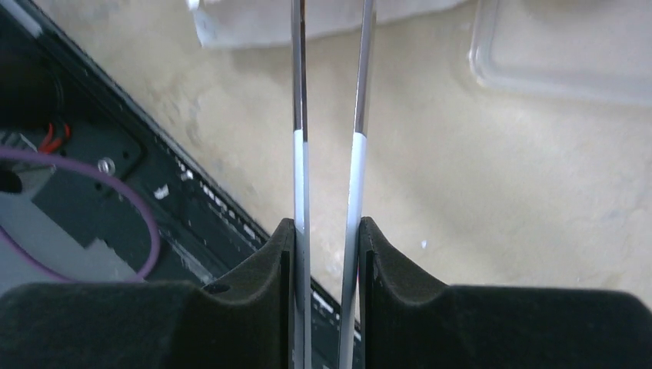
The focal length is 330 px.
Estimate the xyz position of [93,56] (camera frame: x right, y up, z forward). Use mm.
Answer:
(-206, 115, 283)

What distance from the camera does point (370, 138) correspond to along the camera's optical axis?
0.284 meters

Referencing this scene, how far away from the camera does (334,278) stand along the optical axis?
1.020 ft

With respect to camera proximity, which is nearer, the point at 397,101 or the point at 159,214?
the point at 397,101

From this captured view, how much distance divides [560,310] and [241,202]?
28.9 centimetres

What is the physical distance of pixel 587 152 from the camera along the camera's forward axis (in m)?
0.276

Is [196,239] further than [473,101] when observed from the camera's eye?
Yes

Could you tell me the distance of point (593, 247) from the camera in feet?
0.957

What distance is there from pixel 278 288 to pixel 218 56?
255 mm

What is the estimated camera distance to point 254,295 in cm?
6.3

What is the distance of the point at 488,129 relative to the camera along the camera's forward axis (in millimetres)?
277

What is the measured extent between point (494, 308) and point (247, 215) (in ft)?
0.941

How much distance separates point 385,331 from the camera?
0.209ft

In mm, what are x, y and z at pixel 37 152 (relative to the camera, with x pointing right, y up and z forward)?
(-258, 32, 286)

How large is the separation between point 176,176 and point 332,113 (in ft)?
0.494

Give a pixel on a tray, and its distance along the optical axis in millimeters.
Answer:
(561,54), 263 millimeters

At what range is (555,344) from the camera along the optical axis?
0.101ft

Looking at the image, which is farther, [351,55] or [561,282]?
[561,282]
